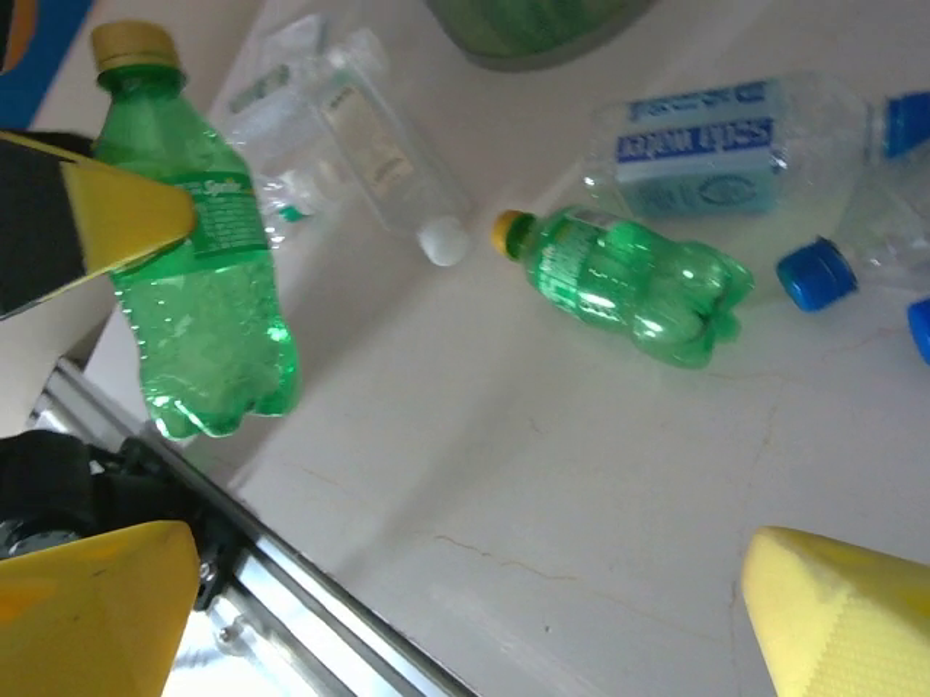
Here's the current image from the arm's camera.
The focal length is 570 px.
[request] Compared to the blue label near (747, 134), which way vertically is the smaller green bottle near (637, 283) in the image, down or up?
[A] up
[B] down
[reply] [B] down
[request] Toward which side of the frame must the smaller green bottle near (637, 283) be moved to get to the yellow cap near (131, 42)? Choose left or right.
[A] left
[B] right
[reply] [A] left
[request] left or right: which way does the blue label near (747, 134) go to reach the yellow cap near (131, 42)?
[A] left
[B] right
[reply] [A] left
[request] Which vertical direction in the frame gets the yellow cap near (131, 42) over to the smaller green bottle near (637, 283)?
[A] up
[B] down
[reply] [B] down
